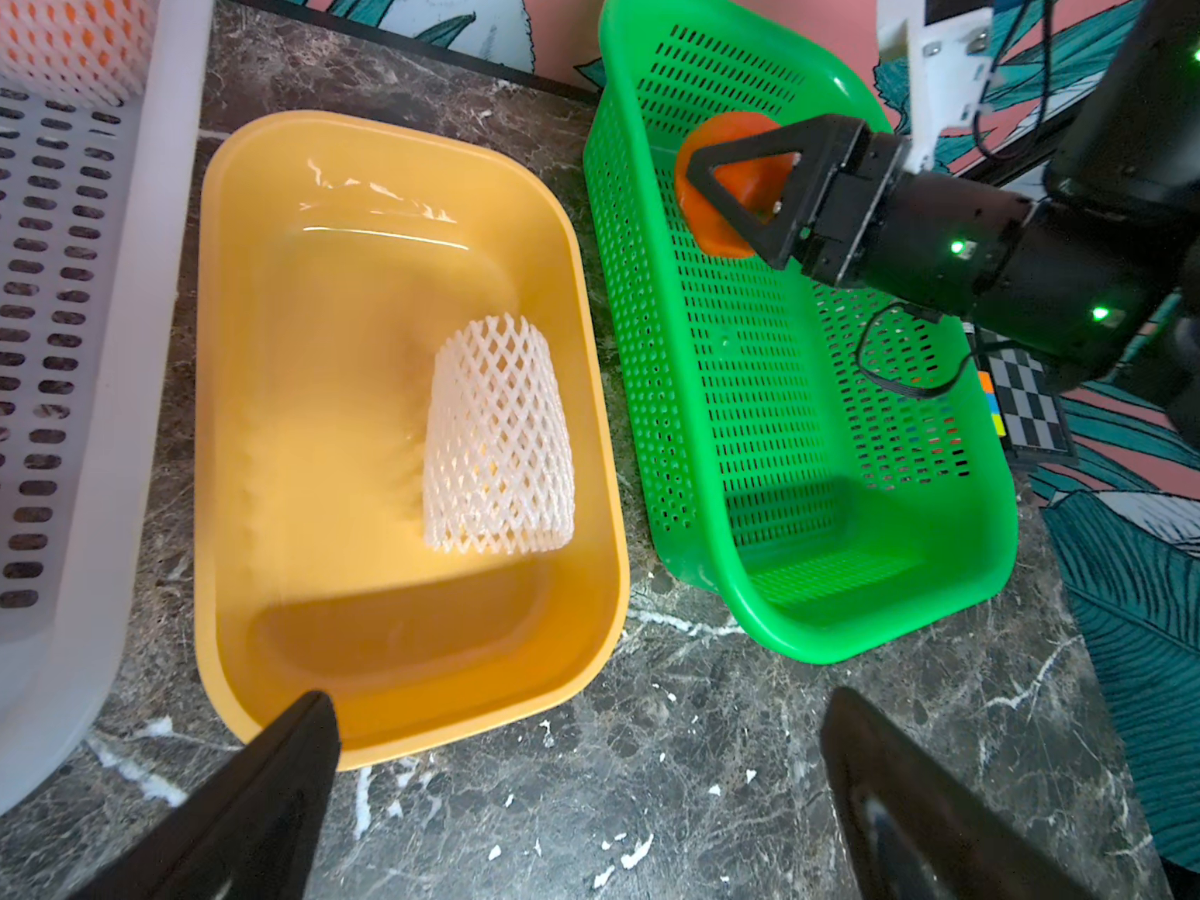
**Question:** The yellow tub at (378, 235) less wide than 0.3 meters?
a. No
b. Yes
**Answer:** b

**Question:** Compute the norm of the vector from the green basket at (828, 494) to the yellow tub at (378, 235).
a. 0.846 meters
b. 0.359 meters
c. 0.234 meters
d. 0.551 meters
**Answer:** b

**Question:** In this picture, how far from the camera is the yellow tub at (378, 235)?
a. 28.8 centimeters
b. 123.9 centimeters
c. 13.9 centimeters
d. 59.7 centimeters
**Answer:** a

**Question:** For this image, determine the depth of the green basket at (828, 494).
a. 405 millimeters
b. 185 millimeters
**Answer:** a

